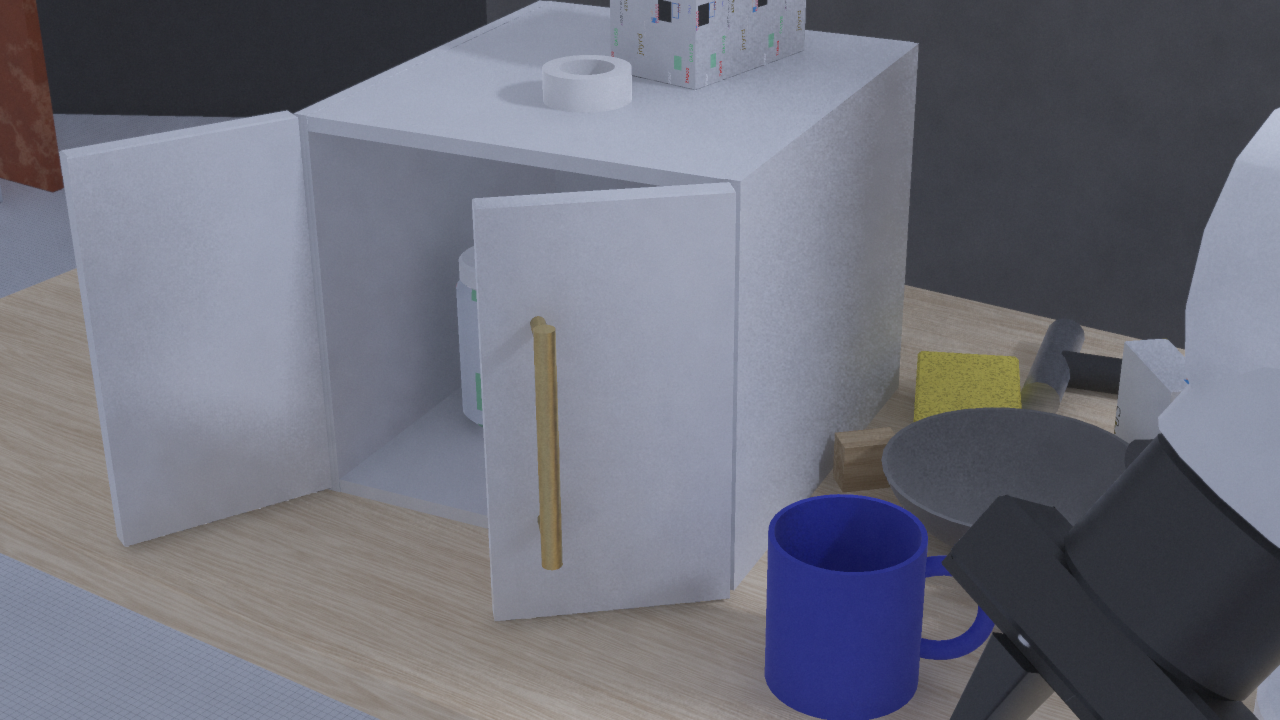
* **the bowl at (998, 463) z distance from camera:** 110.2cm
* **the mug at (851, 617) distance from viewpoint:** 86.8cm
* **deeper object, the block at (860, 459) vs point (543, 191):** point (543, 191)
* **lens-to-point (453, 173) distance:** 116.2cm
* **depth to point (271, 430):** 107.0cm
* **point (1219, 188) observed depth:** 146.1cm
